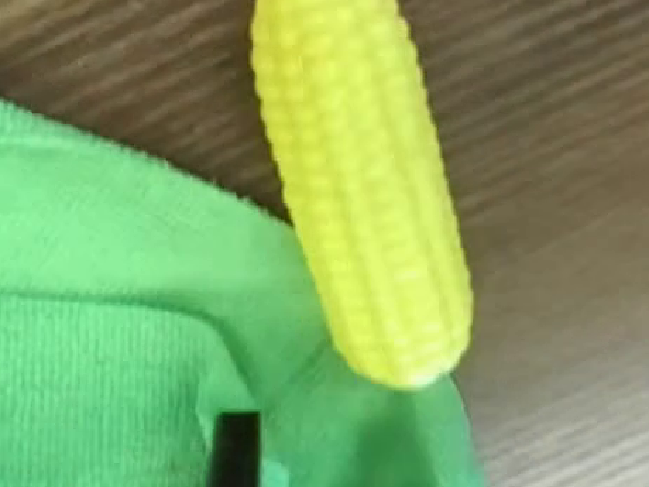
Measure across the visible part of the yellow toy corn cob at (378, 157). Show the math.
Real span ≈ 3.3 cm
Edges: (283, 182), (437, 143)
Span in pixels = √((437 − 283)² + (182 − 143)²) = 159 px
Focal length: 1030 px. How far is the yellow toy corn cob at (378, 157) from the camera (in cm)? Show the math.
Depth = focal length × real span / span in pixels = 1030 × 3.3 / 159 = 21.4 cm
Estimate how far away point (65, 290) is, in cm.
24.5
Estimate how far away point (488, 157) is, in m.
0.245
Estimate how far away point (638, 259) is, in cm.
25.9
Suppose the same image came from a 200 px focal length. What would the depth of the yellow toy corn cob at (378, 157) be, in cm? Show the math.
Depth = focal length × real span / span in pixels = 200 × 3.3 / 159 = 4.2 cm
